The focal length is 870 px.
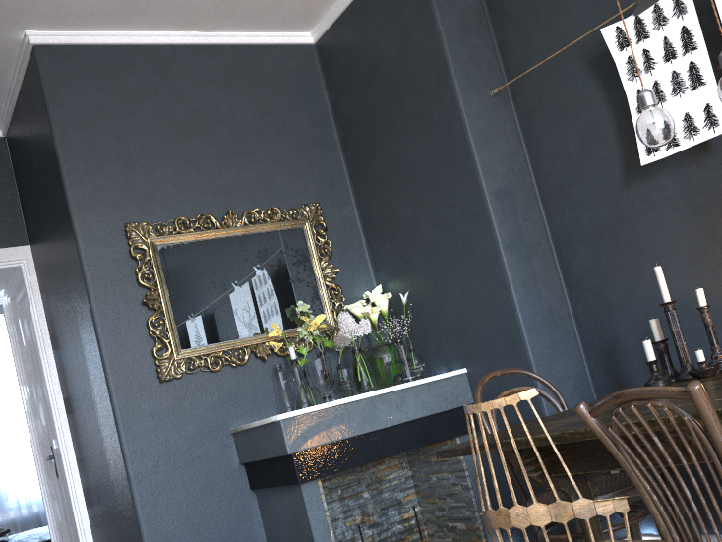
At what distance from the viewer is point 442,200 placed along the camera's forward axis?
13.5 ft

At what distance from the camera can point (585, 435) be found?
2.13m

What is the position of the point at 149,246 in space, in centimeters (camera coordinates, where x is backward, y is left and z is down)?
(-420, 100, -12)

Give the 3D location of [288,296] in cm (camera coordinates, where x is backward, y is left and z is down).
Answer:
(-447, 37, 13)

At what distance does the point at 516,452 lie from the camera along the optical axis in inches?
85.6

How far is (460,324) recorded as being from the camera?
4137 millimetres

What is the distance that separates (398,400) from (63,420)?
207cm

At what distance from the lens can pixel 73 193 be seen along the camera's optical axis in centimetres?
413

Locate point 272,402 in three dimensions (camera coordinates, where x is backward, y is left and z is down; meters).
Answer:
(-4.31, 0.43, 0.65)

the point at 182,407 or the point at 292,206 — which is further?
the point at 292,206

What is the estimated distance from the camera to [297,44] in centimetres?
492

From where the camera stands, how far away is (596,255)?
12.2 feet

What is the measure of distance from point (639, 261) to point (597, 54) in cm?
86

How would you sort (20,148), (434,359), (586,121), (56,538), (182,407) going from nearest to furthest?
(586,121), (182,407), (434,359), (20,148), (56,538)

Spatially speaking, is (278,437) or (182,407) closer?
(278,437)

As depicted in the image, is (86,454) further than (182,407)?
Yes

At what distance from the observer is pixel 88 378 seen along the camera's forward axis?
14.1 ft

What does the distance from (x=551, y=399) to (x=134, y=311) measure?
1.99 meters

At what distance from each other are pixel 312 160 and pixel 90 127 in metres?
1.16

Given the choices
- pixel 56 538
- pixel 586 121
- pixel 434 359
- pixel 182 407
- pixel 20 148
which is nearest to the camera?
pixel 586 121

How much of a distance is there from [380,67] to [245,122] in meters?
0.78

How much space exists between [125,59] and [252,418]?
1.89 metres

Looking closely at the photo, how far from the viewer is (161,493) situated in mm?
3960
